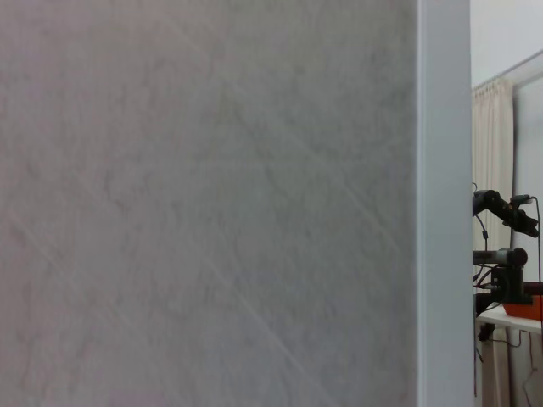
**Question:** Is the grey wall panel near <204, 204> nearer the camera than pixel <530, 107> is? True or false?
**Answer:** true

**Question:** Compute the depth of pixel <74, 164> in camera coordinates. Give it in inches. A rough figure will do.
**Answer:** 19 inches

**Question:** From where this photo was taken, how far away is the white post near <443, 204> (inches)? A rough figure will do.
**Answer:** 21 inches

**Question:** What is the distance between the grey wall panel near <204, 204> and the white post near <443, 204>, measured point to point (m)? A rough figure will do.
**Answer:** 0.25 meters

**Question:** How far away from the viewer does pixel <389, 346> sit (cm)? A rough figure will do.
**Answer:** 52 centimeters

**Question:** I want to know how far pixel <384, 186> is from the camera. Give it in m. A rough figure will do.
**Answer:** 0.53 meters

